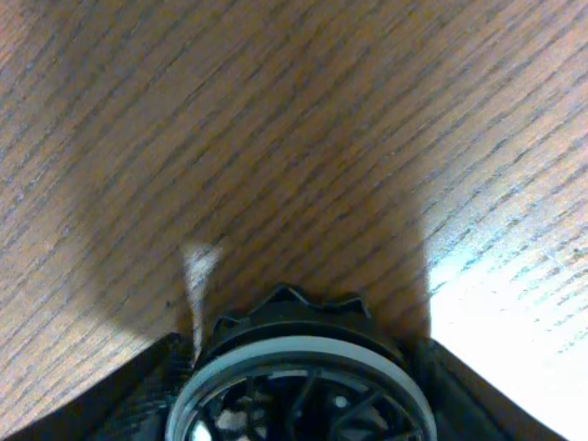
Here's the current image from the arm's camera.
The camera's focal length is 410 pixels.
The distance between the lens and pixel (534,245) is 8.2 centimeters.
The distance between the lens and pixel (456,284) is 8.6 centimeters.
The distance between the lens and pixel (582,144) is 7.4 centimeters.
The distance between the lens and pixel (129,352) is 9.8 centimeters.
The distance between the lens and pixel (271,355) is 7.5 centimeters.
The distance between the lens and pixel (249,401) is 7.6 centimeters.
